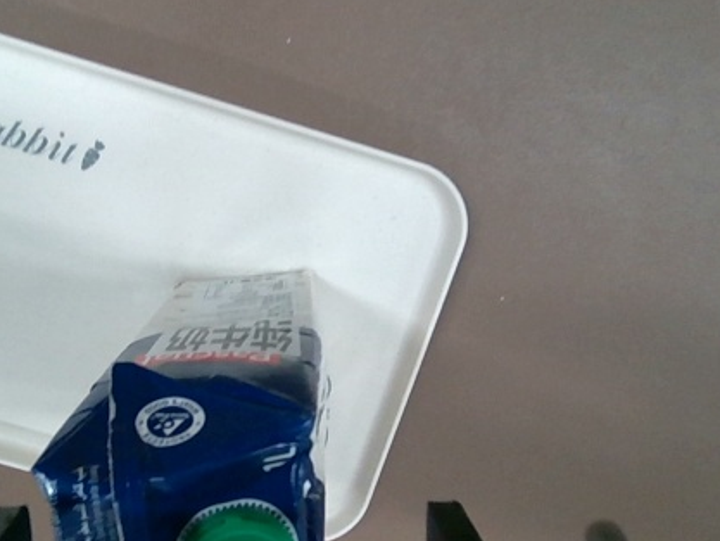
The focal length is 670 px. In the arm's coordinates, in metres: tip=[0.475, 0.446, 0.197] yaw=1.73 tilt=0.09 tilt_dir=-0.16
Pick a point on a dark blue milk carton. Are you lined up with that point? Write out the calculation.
Dark blue milk carton: at (178, 479)
Going straight down, the gripper lands at: (229, 514)
Offset right in the image ≈ -0.011 m
Offset up in the image ≈ 0.012 m
Image right, in the arm's axes = (cos(yaw), sin(yaw)) = (cos(1.73), sin(1.73)) = (-0.159, 0.987)
Image up, in the arm's axes = (-sin(yaw), cos(yaw)) = (-0.987, -0.159)
Move = offset right × image right + offset up × image up = -0.011 × (-0.159, 0.987) + 0.012 × (-0.987, -0.159) = (-0.010, -0.013) m
New position = tip + move = (0.475, 0.446) + (-0.010, -0.013) = (0.465, 0.433) m
Distance to move = √((-0.010)² + (-0.013)²) = 0.016 m
Lined up (within 0.02 m)? 0.016 < 0.02, so yes
